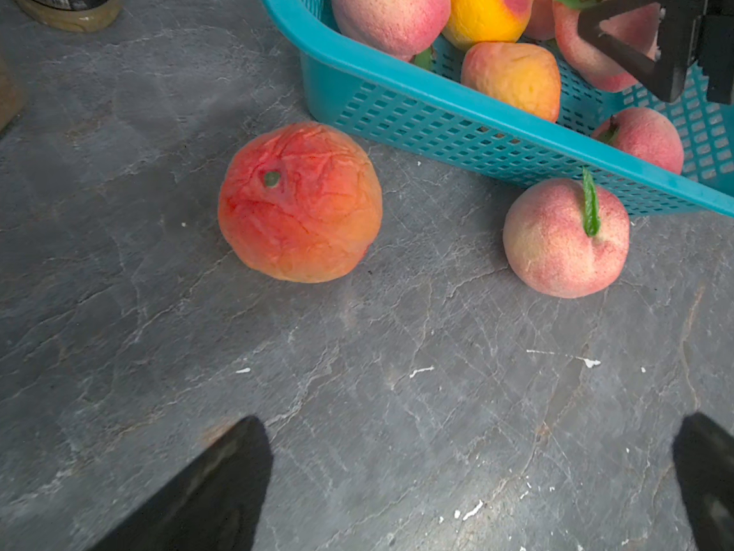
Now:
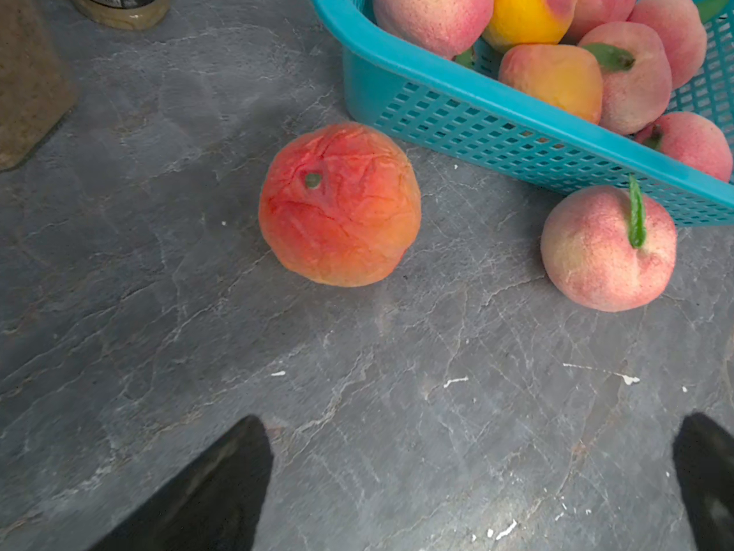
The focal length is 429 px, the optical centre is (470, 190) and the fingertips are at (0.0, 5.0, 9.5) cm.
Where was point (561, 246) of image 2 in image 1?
[520, 237]
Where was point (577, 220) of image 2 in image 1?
[535, 212]
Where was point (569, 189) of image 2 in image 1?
[529, 183]
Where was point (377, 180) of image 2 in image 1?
[335, 177]
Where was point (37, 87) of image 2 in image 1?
out of view
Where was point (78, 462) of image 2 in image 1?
[37, 467]
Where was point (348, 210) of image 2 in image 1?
[307, 208]
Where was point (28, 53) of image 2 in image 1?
out of view
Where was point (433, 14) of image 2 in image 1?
[390, 15]
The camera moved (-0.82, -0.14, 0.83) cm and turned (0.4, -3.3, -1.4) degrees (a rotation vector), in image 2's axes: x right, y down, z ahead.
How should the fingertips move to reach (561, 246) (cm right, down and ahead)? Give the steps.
Match in image 1: (520, 237)
Lens distortion: small
With the camera's turn undone = (520, 237) rotated by (-0.4, 3.3, 1.4) degrees = (544, 242)
Disparity in x = 544 - 561 = -17 px
Pixels from centre = 544 - 470 = 74 px
Depth = (focal length * move right - pixels from centre * move ahead) / disparity = (429 * (-0.82) - 74 * 0.83) / (-17) = (-351.78 - 61.42) / (-17) = -413.2 / (-17) = 24.3 cm
Right of the camera ~ 5.1 cm
Down from the camera ~ 3.0 cm
Offset = (right, down, depth) - fingertips = (5.1, 3.0, 24.3) - (0.0, 5.0, 9.5) = (5.1, -2.0, 14.8) cm
Between the fingers? no
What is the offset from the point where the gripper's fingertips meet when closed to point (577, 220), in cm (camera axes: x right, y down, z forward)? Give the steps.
Match in image 1: (535, 212)
Lens distortion: small
With the camera's turn undone = (535, 212) rotated by (-0.4, 3.3, 1.4) degrees = (560, 217)
Disparity in x = 560 - 577 = -17 px
Pixels from centre = 560 - 470 = 90 px
Depth = (focal length * move right - pixels from centre * move ahead) / disparity = (429 * (-0.82) - 90 * 0.83) / (-17) = (-351.78 - 74.7) / (-17) = -426.48 / (-17) = 25.1 cm
Right of the camera = (x - centre x) * depth / focal length = (577 - 470) * 25.1 / 429 = 6.3 cm
Down from the camera = (y - centre y) * depth / focal length = (220 - 190) * 25.1 / 429 = 1.8 cm
Offset = (right, down, depth) - fingertips = (6.3, 1.8, 25.1) - (0.0, 5.0, 9.5) = (6.3, -3.2, 15.6) cm
Between the fingers? no
